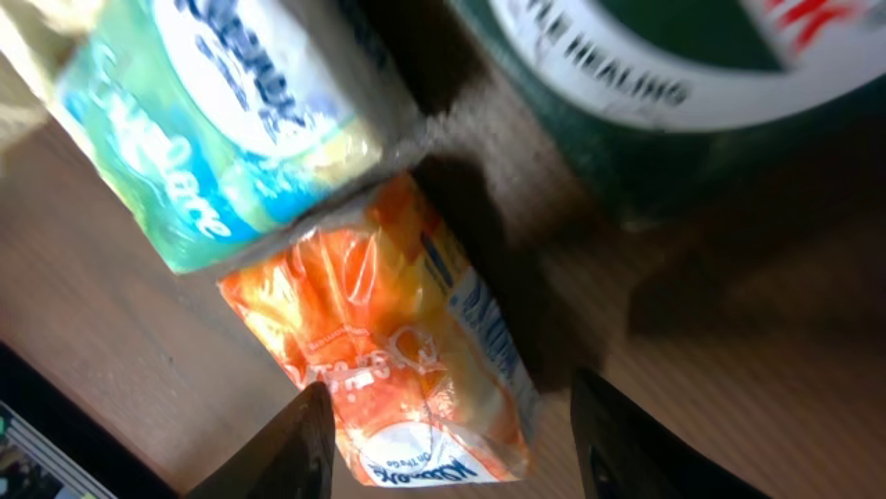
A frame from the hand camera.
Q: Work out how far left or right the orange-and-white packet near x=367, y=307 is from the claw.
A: 0.014 m left, approximately.
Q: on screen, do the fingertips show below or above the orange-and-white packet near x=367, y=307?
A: In the picture, the fingertips are below the orange-and-white packet near x=367, y=307.
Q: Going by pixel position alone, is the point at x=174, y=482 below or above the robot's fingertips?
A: In the frame, the point at x=174, y=482 is below the robot's fingertips.
